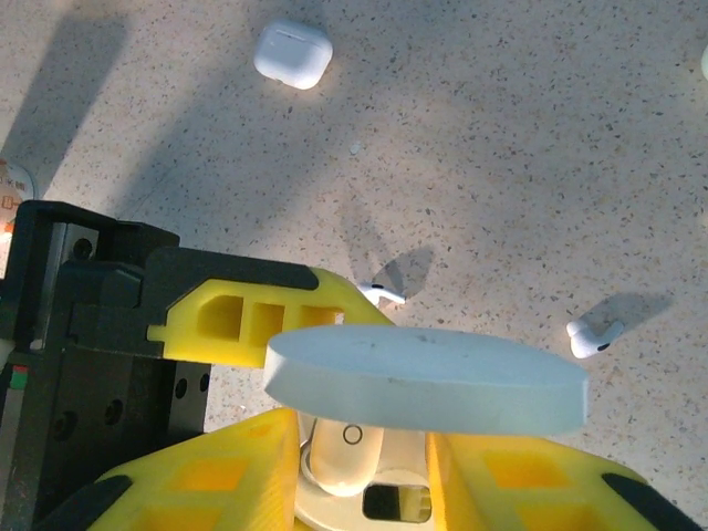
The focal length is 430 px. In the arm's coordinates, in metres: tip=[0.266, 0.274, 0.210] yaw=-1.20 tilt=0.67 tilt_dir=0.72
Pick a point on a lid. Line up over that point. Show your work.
Lid: pixel (427, 383)
Going straight down, the gripper lands at: (363, 429)
Error right in the picture ≈ 0.018 m
Error up in the picture ≈ 0.013 m
Picture right, in the arm's axes = (cos(yaw), sin(yaw)) = (cos(-1.20), sin(-1.20)) = (0.362, -0.932)
Picture up, in the arm's axes = (-sin(yaw), cos(yaw)) = (0.932, 0.362)
Move = error right × picture right + error up × picture up = 0.018 × (0.362, -0.932) + 0.013 × (0.932, 0.362) = (0.019, -0.012) m
Goal = tip + move = (0.266, 0.274) + (0.019, -0.012) = (0.285, 0.262) m
Length of the move = √(0.019² + (-0.012)²) = 0.022 m
Lined up to begin with (within 0.02 m)? 0.022 ≥ 0.02, so no
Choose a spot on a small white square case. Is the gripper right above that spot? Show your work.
Small white square case: pixel (294, 53)
Going straight down, the gripper lands at: (363, 429)
Error right in the picture ≈ -0.095 m
Error up in the picture ≈ 0.229 m
Picture right, in the arm's axes = (cos(yaw), sin(yaw)) = (cos(-1.20), sin(-1.20)) = (0.362, -0.932)
Picture up, in the arm's axes = (-sin(yaw), cos(yaw)) = (0.932, 0.362)
Move = error right × picture right + error up × picture up = -0.095 × (0.362, -0.932) + 0.229 × (0.932, 0.362) = (0.179, 0.171) m
Goal = tip + move = (0.266, 0.274) + (0.179, 0.171) = (0.445, 0.445) m
Length of the move = √(0.179² + 0.171²) = 0.248 m
Lined up (within 0.02 m)? 0.248 ≥ 0.02, so no
